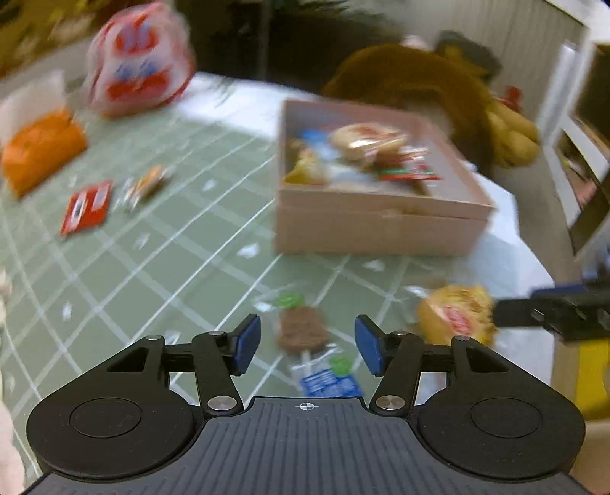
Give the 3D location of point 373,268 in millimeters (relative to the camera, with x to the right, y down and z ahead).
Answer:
(59, 14, 242)

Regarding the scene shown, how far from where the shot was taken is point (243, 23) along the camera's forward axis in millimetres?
1660

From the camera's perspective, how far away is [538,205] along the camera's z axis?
1844mm

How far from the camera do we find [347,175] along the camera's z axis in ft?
0.82

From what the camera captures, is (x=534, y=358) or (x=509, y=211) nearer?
(x=534, y=358)

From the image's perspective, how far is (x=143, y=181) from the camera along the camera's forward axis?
268 millimetres

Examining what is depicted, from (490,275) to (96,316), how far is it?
36.9 cm

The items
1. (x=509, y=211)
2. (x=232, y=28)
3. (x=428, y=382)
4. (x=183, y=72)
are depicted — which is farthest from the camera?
(x=232, y=28)

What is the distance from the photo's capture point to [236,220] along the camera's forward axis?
0.869ft

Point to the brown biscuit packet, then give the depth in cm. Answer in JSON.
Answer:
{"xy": [303, 333], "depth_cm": 19.3}

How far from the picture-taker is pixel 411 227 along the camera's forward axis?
0.23 metres

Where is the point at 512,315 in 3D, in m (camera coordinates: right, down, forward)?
(0.114, 0.035, 0.124)

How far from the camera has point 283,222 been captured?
8.56 inches

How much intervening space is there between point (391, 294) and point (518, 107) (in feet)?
11.54

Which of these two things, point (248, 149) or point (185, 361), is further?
point (248, 149)

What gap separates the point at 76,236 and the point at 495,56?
270.9 cm

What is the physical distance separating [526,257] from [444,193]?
0.14 metres

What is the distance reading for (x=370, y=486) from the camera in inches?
1.44
